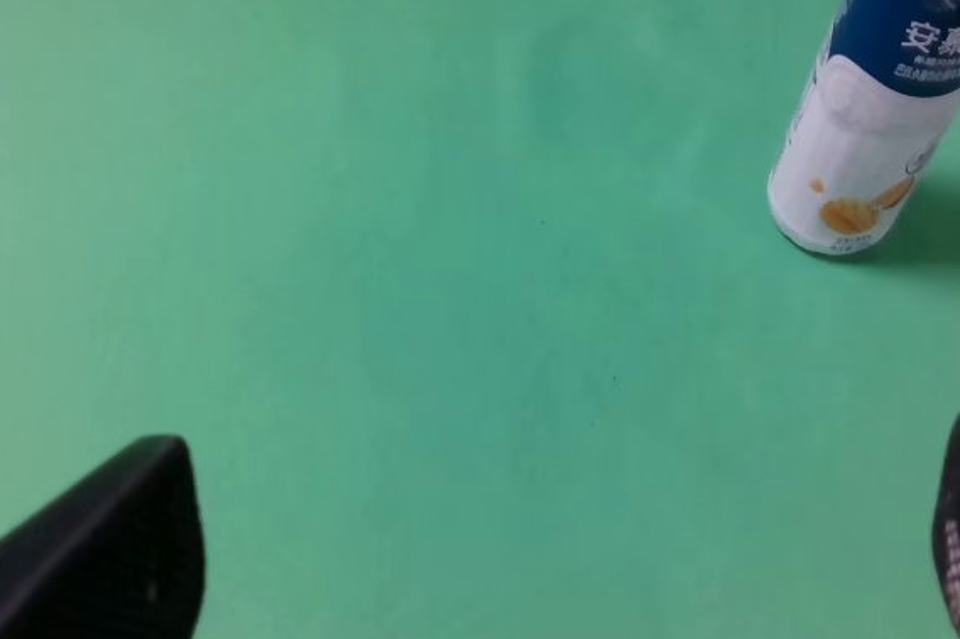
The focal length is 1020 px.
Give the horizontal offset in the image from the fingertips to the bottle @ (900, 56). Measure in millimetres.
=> 100 mm right
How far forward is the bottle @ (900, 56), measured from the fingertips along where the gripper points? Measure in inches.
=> 7.1 in
